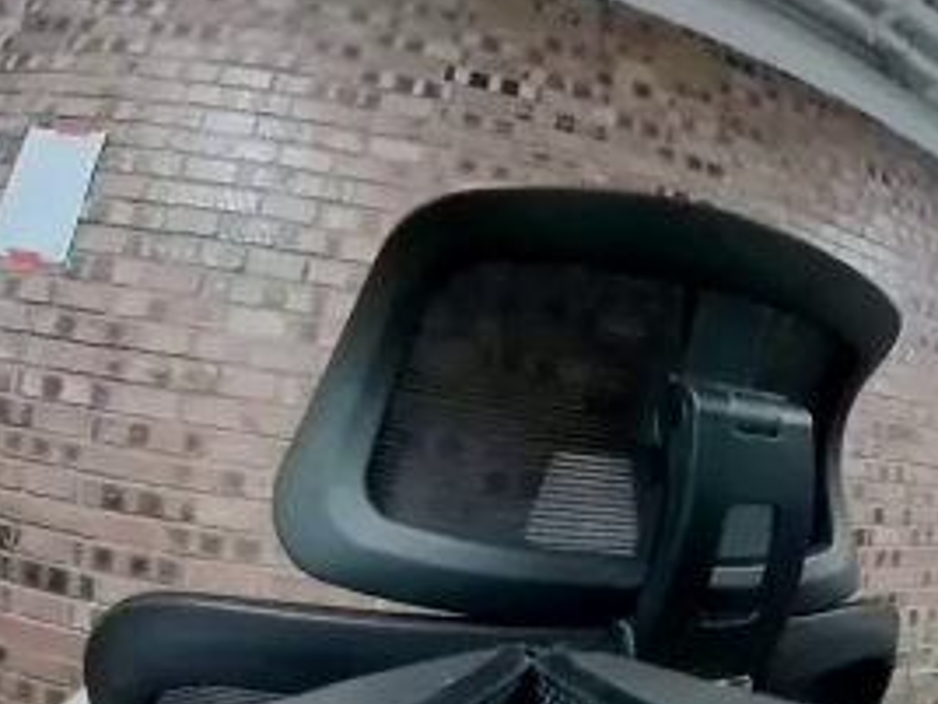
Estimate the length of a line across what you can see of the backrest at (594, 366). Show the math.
Real size: about 17.0 cm
Edge pixels: (552, 620), (623, 195)
Size in the image = sqrt((623 - 552)^2 + (620 - 195)^2) = 431 px
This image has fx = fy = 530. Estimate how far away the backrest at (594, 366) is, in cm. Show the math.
Depth = focal length * real size / size in the image = 530 * 17.0 / 431 = 20.9 cm
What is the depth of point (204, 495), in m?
0.861
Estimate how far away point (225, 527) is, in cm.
86.4
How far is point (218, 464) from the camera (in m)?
0.874
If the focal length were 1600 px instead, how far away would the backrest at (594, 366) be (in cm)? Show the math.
Depth = focal length * real size / size in the image = 1600 * 17.0 / 431 = 63.1 cm
